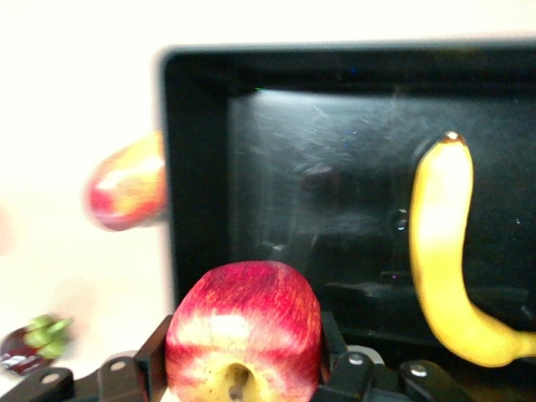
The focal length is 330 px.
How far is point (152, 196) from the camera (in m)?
0.259
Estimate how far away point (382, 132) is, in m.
0.252
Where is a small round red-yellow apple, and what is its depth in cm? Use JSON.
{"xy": [243, 329], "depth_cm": 11.9}
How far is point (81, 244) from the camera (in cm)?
35.4
